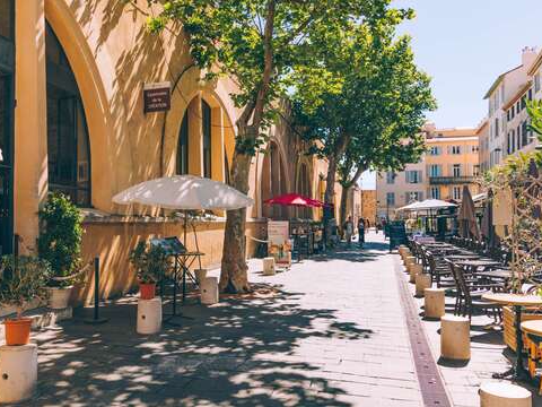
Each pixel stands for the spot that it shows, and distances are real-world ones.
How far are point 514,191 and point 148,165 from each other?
795 centimetres

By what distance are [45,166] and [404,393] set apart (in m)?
6.76

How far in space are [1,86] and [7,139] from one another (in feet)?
2.90

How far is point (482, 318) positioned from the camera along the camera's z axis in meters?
9.14

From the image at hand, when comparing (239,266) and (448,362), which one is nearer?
(448,362)

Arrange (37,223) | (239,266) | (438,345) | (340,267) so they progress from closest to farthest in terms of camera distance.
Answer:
(438,345), (37,223), (239,266), (340,267)

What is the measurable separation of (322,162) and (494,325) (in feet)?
119

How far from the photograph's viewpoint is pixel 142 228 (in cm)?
1191

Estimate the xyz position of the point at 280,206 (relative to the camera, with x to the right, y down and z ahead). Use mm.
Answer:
(533, 156, 28640)

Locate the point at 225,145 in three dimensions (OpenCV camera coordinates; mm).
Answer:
(-1787, -2269, 19719)

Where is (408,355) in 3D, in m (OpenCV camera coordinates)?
(1.72, 1.91, 6.44)

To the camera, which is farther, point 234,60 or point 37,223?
point 234,60

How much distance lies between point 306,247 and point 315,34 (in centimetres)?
1257

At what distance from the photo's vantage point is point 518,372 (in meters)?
5.54

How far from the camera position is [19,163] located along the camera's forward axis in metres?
8.34

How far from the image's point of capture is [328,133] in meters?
30.9

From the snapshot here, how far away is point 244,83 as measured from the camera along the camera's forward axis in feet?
44.9

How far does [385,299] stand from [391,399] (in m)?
6.16

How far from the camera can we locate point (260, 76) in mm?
13466

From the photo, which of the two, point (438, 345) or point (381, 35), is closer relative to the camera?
point (438, 345)

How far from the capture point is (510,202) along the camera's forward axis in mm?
8250

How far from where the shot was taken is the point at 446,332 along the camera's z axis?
6266 mm

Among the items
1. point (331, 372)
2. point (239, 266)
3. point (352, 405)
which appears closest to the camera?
point (352, 405)
